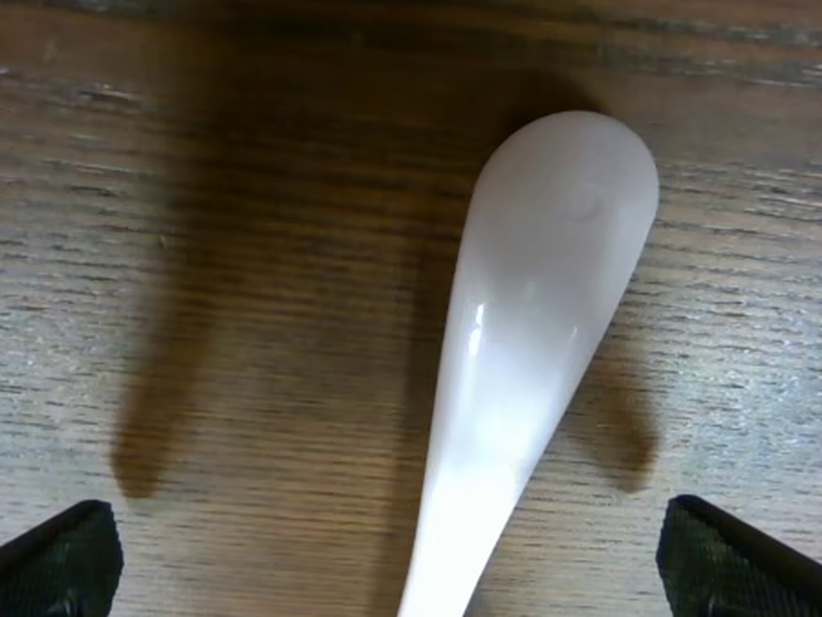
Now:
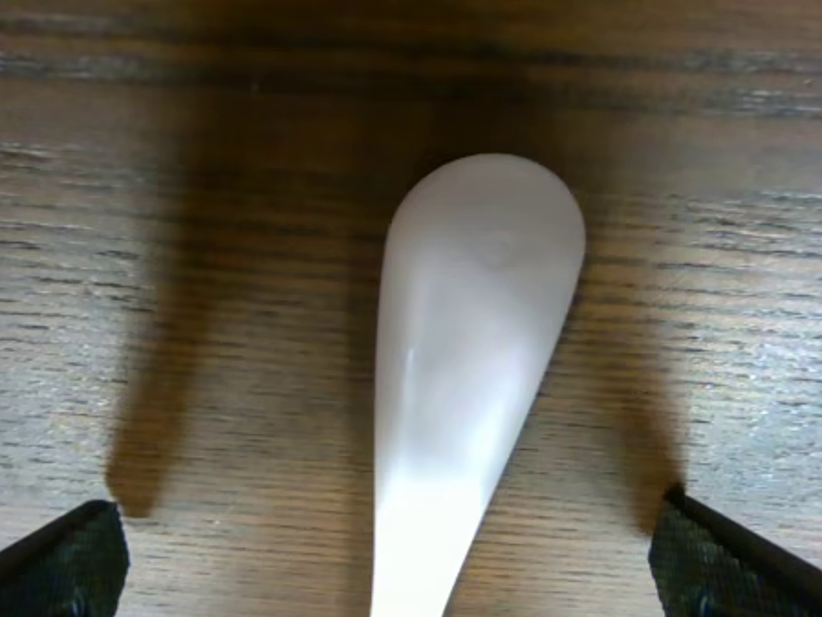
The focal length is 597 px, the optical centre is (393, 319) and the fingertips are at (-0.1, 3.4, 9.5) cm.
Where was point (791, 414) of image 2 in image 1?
[818, 380]
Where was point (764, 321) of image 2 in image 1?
[802, 287]
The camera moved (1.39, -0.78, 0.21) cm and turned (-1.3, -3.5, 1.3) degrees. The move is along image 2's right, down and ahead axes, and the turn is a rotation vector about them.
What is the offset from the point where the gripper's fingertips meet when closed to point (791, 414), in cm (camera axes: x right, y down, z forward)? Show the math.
Same point in image 1: (818, 380)
Lens distortion: small
Corrected for the turn = (818, 380) rotated by (1.3, 3.5, -1.3) degrees = (876, 358)
Parallax in x = 876 − 791 = 85 px
Pixels from centre = 876 − 393 = 483 px
Depth = (focal length × move right − pixels from centre × move ahead) / parallax = (597 × 1.39 − 483 × 0.21) / 85 = (829.83 − 101.43) / 85 = 728.4 / 85 = 8.6 cm
Right of the camera = (x − centre x) × depth / focal length = (791 − 393) × 8.6 / 597 = 5.7 cm
Down from the camera = (y − centre y) × depth / focal length = (414 − 319) × 8.6 / 597 = 1.4 cm
From the fingertips = (right, down, depth) − fingertips = (5.7, 1.4, 8.6) − (-0.1, 3.4, 9.5) = (5.8, -2.0, -0.9) cm
Between the fingers? no
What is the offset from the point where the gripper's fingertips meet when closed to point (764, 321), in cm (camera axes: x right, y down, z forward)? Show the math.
Same point in image 1: (802, 287)
Lens distortion: small
Corrected for the turn = (802, 287) rotated by (1.3, 3.5, -1.3) degrees = (858, 261)
Parallax in x = 858 − 764 = 94 px
Pixels from centre = 858 − 393 = 465 px
Depth = (focal length × move right − pixels from centre × move ahead) / parallax = (597 × 1.39 − 465 × 0.21) / 94 = (829.83 − 97.65) / 94 = 732.18 / 94 = 7.8 cm
Right of the camera = (x − centre x) × depth / focal length = (764 − 393) × 7.8 / 597 = 4.8 cm
Down from the camera = (y − centre y) × depth / focal length = (321 − 319) × 7.8 / 597 = 0.0 cm
From the fingertips = (right, down, depth) − fingertips = (4.8, 0.0, 7.8) − (-0.1, 3.4, 9.5) = (4.9, -3.4, -1.7) cm
Between the fingers? no
